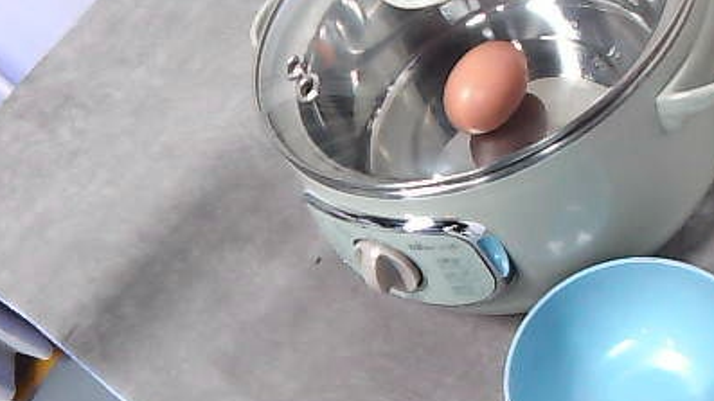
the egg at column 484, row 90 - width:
4.6 cm
